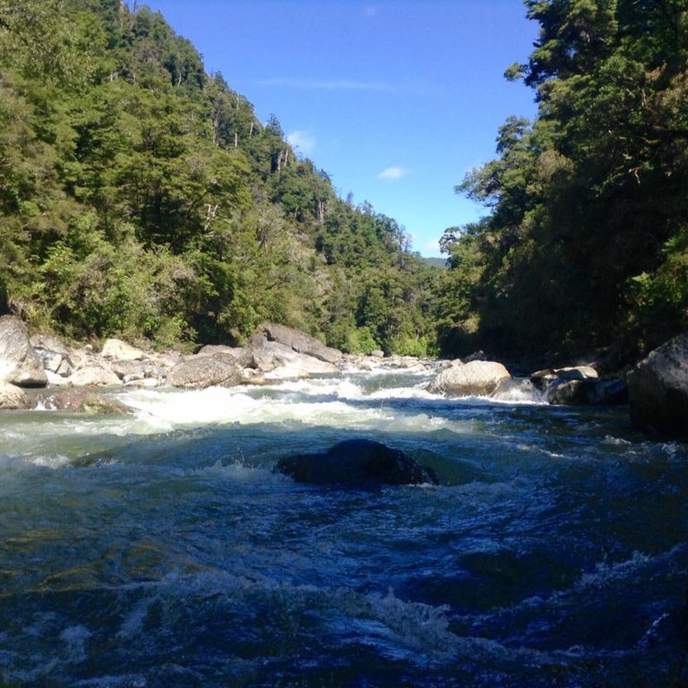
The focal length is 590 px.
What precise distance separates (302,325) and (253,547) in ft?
138

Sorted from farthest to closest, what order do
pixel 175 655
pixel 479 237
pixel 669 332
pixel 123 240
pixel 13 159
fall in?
pixel 479 237 → pixel 123 240 → pixel 13 159 → pixel 669 332 → pixel 175 655

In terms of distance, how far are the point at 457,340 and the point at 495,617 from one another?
46587 mm

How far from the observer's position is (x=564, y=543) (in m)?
4.68

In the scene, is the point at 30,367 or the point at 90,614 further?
the point at 30,367

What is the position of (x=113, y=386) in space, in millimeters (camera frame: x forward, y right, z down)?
(18016, -7024, 1296)

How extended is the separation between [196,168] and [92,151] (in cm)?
529

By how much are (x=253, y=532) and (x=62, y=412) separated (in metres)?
8.81

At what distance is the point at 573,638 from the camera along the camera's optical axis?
10.3ft

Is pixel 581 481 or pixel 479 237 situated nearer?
pixel 581 481

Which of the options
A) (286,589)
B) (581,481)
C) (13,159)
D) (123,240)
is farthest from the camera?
(123,240)

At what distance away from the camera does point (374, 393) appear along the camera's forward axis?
18312 millimetres

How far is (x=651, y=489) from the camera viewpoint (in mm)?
6273

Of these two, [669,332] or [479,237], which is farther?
[479,237]

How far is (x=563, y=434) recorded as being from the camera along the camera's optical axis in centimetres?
999

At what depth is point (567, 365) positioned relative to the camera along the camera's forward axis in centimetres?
2338

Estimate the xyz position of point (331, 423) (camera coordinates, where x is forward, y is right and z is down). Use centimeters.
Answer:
(1142, -25, 153)

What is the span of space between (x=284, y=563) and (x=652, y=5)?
1880 centimetres

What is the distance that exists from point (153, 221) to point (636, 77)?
77.9 feet

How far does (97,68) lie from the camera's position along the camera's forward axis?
28828 mm

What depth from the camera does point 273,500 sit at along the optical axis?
6.05 metres

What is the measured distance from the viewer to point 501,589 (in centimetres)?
389

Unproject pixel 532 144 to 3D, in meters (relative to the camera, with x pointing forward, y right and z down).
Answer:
(35.38, 11.27, -11.92)
